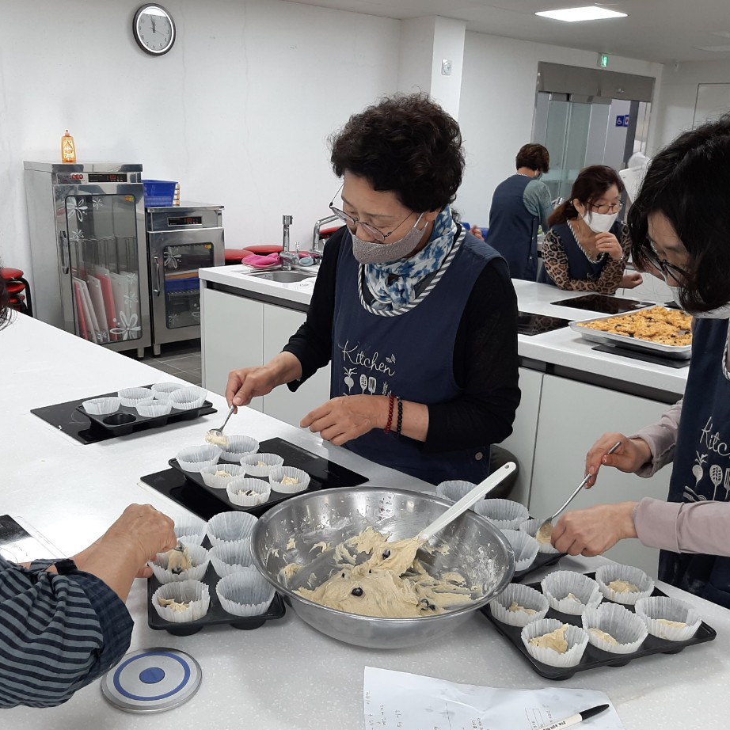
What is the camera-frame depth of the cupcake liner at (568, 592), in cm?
104.8
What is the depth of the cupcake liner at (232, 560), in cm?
114.2
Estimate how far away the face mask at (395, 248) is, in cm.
149.0
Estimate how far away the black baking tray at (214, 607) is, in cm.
111.6
